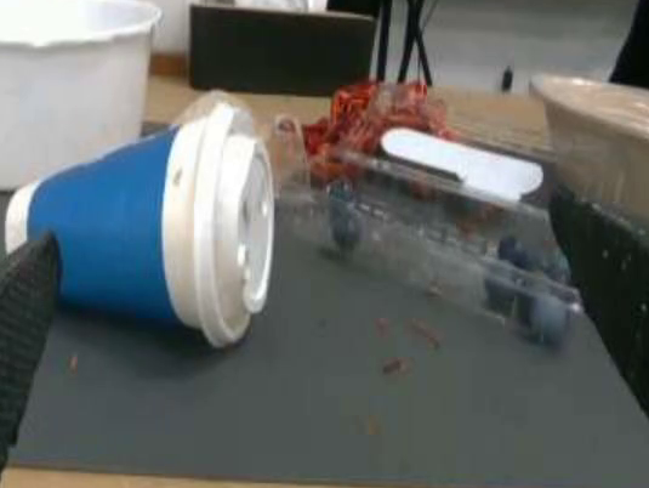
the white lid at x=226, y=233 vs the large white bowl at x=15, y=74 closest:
the white lid
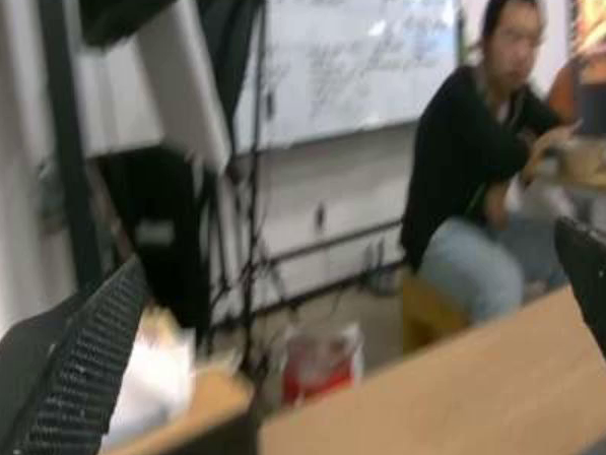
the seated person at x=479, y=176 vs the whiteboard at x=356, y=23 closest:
the seated person
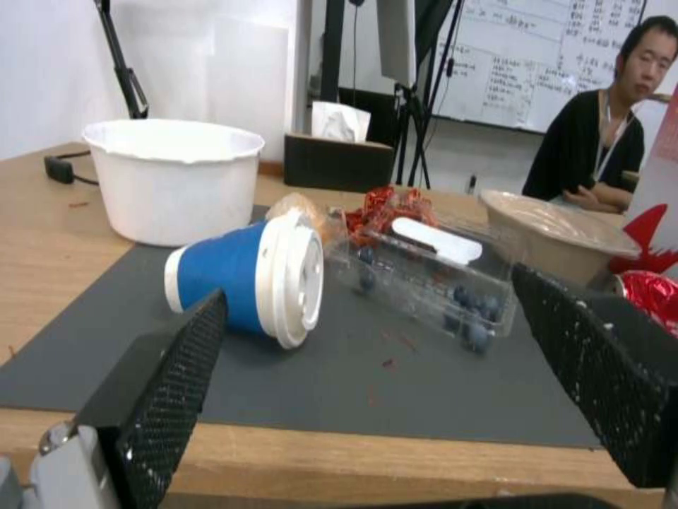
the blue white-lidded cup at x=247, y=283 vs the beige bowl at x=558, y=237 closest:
the blue white-lidded cup
